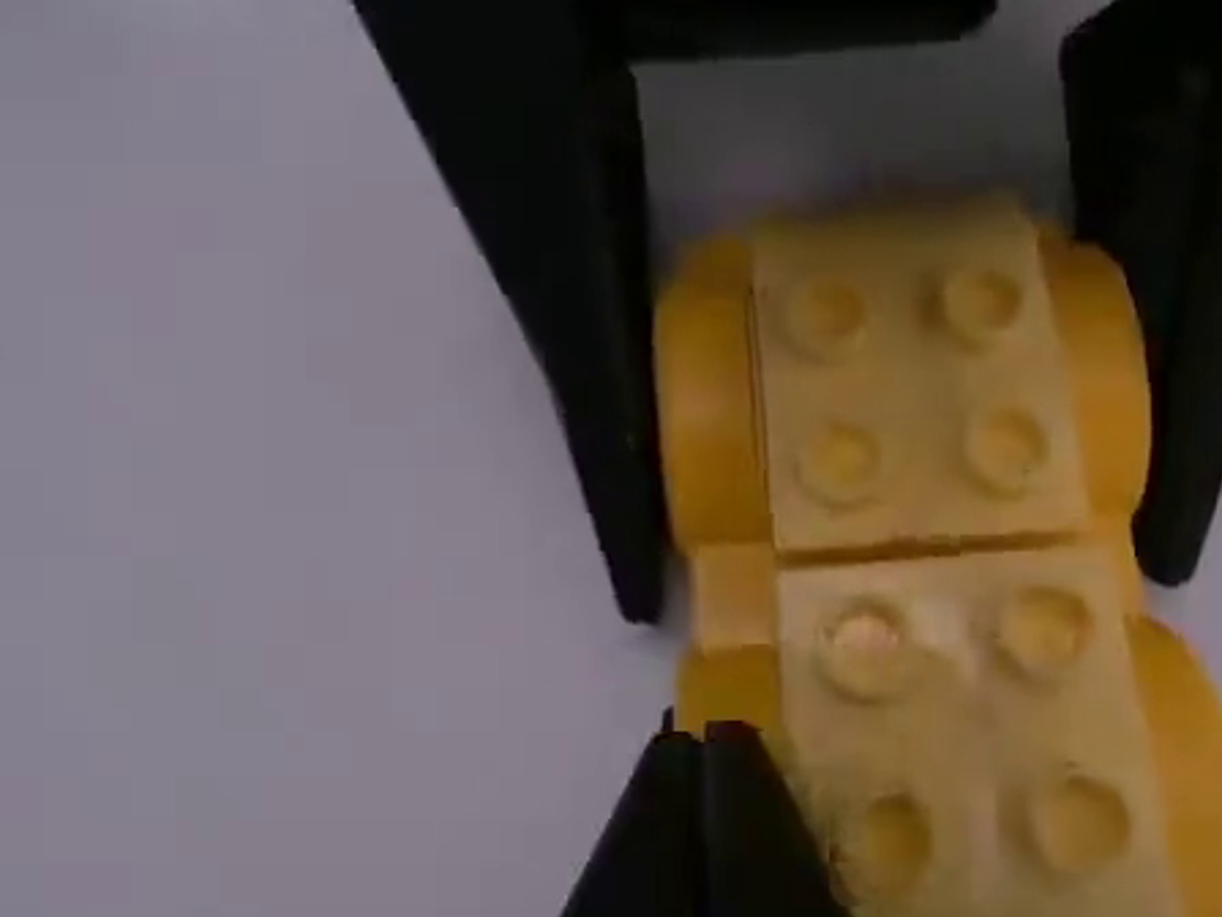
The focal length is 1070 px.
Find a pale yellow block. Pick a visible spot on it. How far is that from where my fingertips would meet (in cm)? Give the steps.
Where the fingertips would meet: at (709, 787), depth ≈ 9.5 cm
Pale yellow block: at (906, 347), depth ≈ 11.3 cm
Ahead = object depth - fingertip depth = 11.3 - 9.5 = 1.8 cm
Right of the fingertips ≈ 2.1 cm
Down from the fingertips ≈ -4.0 cm
Total distance = √(ahead² + right² + down²) = √(1.8² + 2.1² + (-4.0)²) = 4.9 cm
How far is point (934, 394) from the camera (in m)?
0.112
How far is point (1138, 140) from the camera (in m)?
0.119
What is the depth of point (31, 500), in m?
0.160
